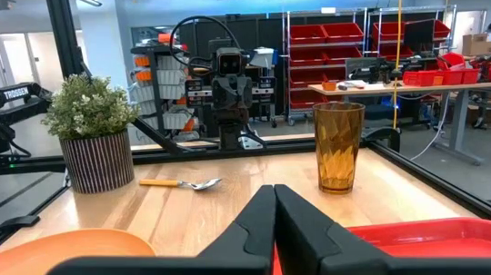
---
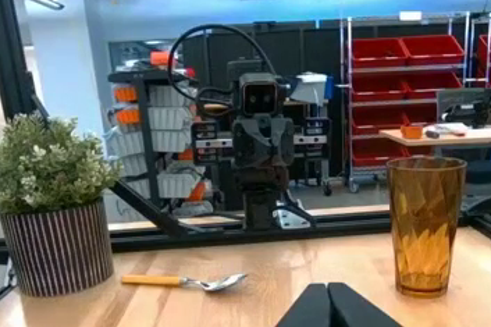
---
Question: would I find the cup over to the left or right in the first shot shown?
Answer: right

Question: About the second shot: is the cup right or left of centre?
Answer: right

